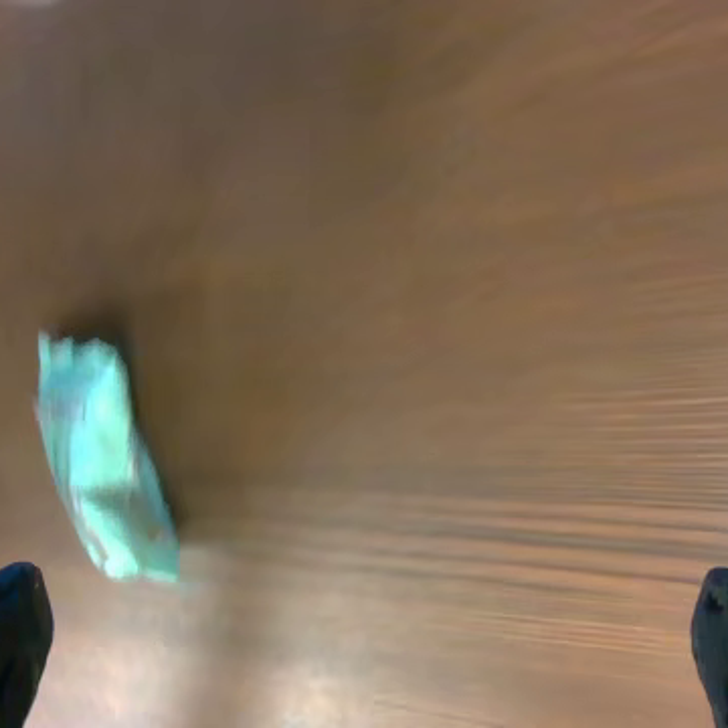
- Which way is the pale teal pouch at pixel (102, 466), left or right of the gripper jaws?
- Left.
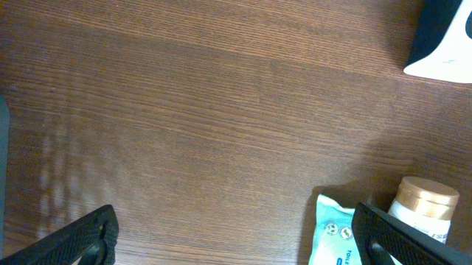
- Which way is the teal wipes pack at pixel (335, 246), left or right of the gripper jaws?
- Right.
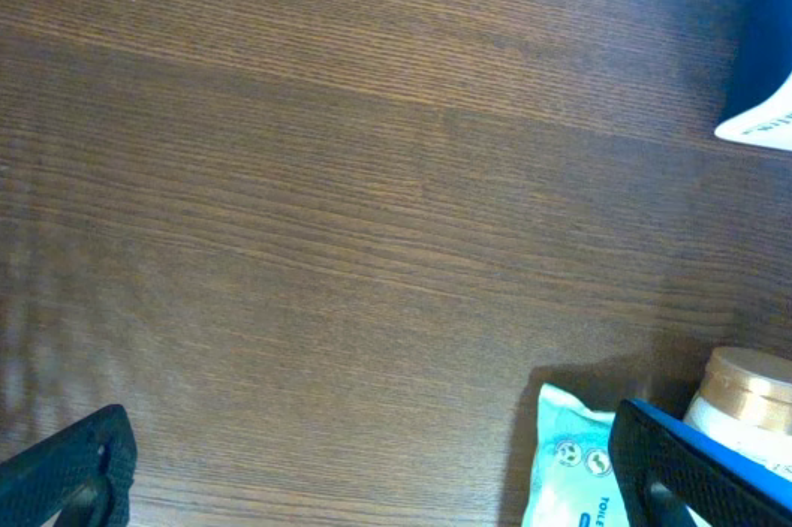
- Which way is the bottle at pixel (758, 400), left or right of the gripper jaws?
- Right.
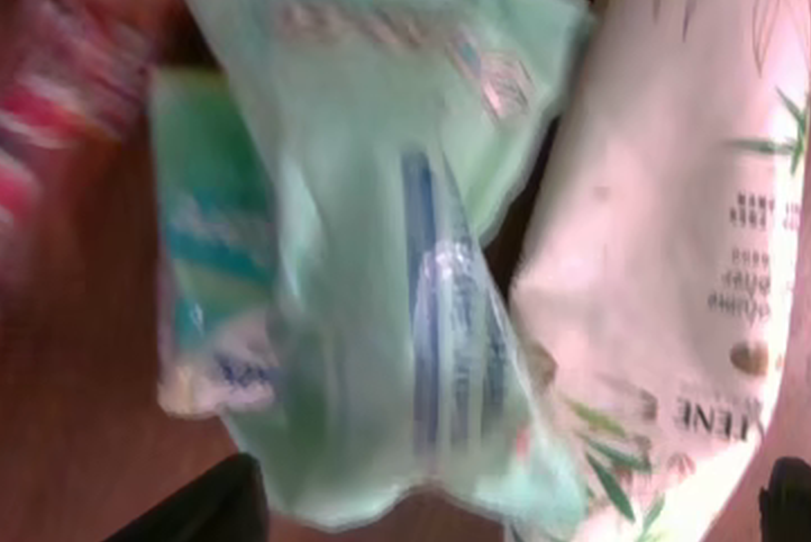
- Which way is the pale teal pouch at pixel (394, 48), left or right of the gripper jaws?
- Left.
